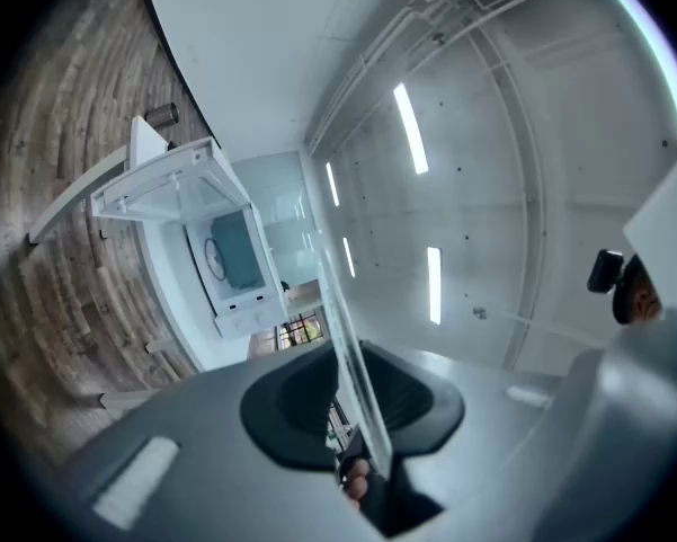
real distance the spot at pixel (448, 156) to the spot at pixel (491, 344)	10.3 ft
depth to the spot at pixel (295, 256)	17.5 ft
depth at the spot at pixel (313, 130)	12.5 ft
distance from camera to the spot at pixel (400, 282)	13.8 ft
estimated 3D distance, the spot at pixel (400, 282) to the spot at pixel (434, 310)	6.6 ft
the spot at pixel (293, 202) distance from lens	16.3 ft
